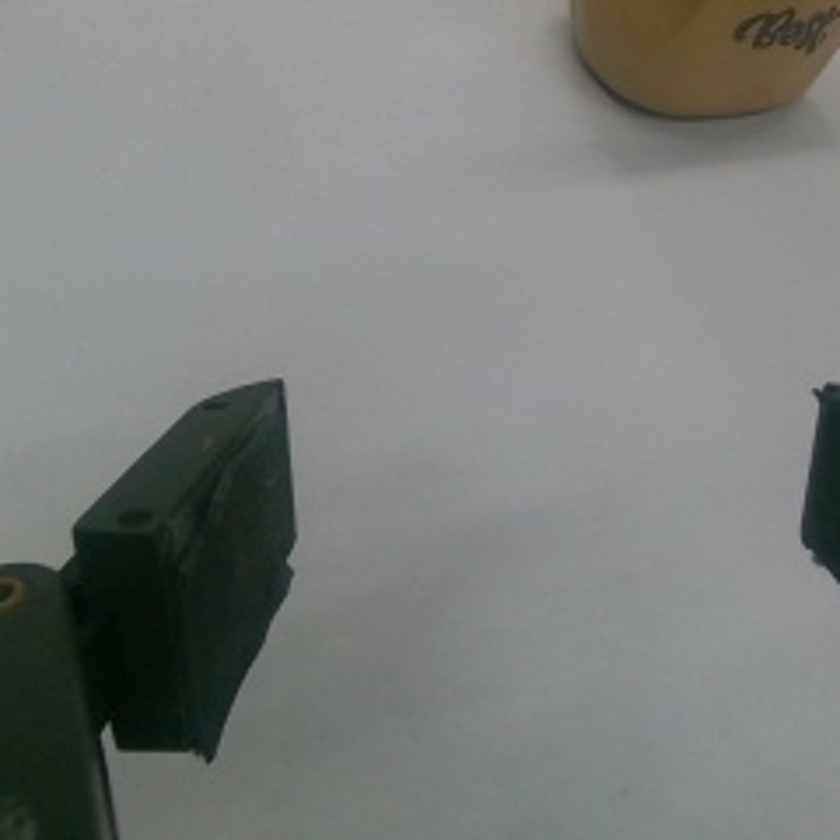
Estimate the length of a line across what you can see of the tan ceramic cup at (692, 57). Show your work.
Physical size ≈ 7.3 cm
Edge pixels: (582, 57), (831, 57)
Size in pixels = 831 - 582 = 249 px
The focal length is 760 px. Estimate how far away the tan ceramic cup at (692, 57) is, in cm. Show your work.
Distance = focal length × physical size / size in pixels = 760 × 7.3 / 249 = 22.3 cm
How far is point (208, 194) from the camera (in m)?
0.189
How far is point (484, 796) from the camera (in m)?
0.124
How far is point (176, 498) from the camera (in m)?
0.071
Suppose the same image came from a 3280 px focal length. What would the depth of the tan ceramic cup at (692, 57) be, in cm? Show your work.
Distance = focal length × physical size / size in pixels = 3280 × 7.3 / 249 = 96.2 cm
